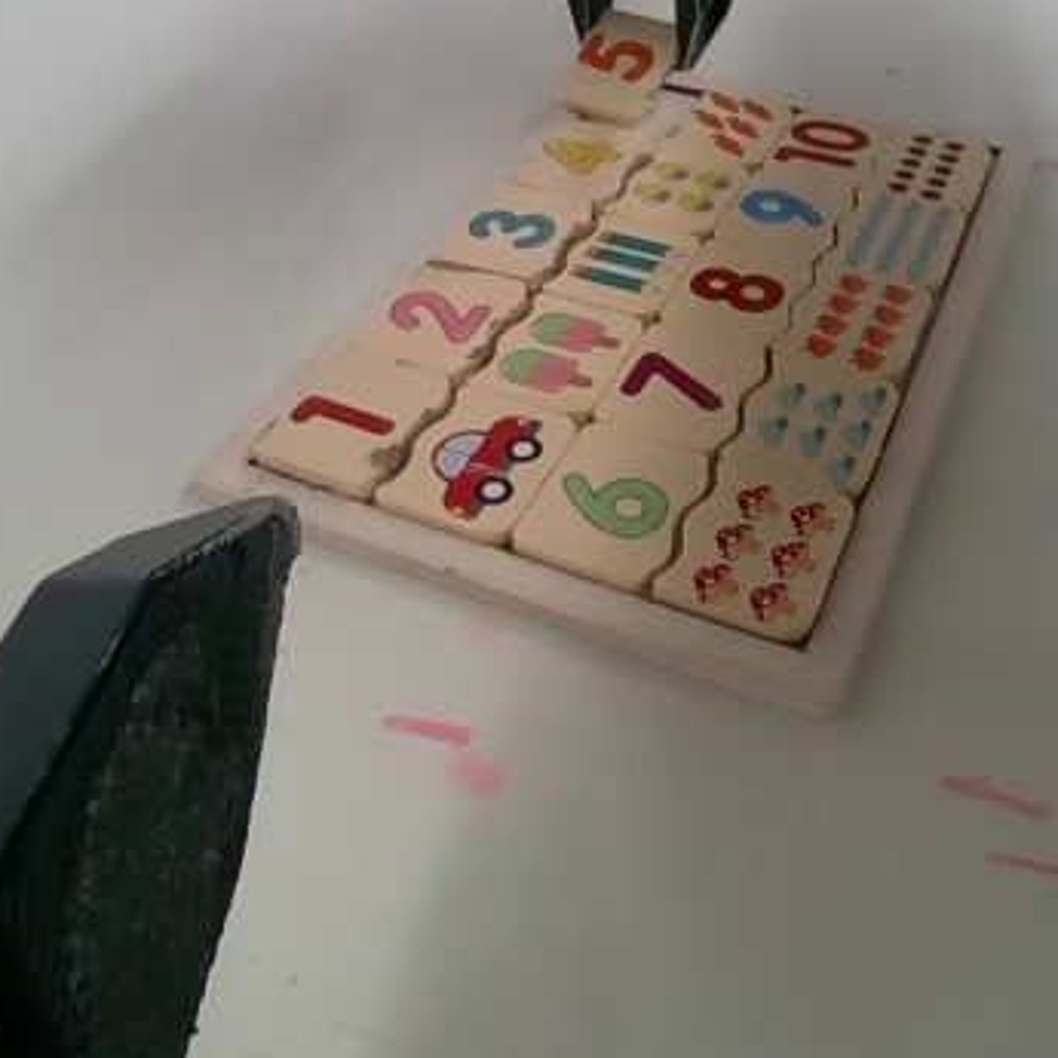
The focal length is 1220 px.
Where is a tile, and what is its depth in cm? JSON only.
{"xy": [602, 522], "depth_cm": 22.3}
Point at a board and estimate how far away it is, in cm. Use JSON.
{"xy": [670, 455], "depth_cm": 23.6}
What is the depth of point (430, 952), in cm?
16.7
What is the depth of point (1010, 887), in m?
0.175
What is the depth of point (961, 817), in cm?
18.3
